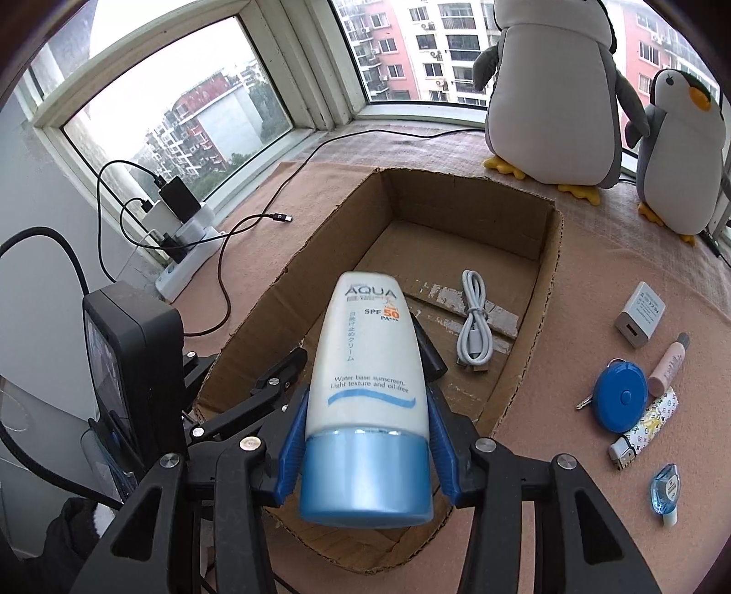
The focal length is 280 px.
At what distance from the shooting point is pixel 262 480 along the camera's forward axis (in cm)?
6.5

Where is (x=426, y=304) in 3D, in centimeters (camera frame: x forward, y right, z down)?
(22.1, 4.8, -1.1)

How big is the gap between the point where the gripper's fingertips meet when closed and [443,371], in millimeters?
72

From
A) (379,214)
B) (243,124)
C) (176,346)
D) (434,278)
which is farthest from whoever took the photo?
(243,124)

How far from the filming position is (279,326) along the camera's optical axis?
0.701ft

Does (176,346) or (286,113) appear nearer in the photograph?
(176,346)

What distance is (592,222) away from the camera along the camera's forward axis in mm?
219

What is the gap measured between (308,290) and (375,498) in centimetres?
18.1

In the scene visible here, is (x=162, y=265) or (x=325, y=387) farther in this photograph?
(x=162, y=265)

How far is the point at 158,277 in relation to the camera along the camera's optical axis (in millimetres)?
344

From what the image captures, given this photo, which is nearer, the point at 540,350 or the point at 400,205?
the point at 540,350

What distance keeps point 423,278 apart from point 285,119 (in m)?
0.480

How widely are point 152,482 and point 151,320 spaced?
0.177 feet

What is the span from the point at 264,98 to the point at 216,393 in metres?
0.530

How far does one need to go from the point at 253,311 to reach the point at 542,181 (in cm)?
33.2

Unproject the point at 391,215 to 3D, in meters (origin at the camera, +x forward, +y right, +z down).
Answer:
(0.272, 0.025, -0.103)

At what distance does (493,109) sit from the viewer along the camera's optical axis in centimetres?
23.8

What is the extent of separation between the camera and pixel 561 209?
9.34 inches

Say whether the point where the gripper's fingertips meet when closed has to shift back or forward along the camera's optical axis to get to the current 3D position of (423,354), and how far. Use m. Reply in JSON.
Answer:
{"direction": "forward", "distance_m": 0.057}

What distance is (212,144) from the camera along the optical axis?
373 mm

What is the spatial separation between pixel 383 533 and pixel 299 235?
306 millimetres

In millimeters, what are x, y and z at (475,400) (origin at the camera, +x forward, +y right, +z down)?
(175, 73, 55)

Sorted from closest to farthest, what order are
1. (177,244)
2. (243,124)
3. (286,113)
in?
(177,244) → (243,124) → (286,113)

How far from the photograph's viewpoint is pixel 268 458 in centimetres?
7.1

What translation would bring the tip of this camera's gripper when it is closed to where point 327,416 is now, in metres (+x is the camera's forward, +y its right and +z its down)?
(-0.040, -0.014, -0.004)

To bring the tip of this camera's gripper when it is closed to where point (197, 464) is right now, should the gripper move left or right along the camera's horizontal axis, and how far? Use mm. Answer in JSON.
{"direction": "left", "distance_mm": 52}

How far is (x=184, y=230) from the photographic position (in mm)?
319
